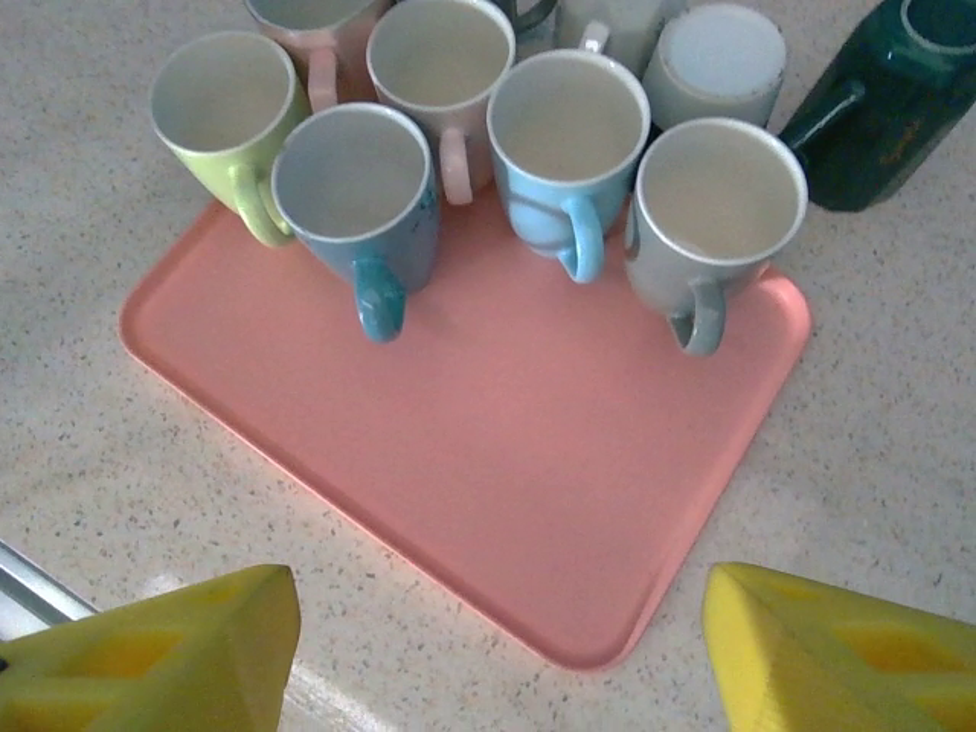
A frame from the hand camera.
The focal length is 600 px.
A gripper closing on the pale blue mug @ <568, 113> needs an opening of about 7.8cm.
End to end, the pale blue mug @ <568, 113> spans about 12.8cm.
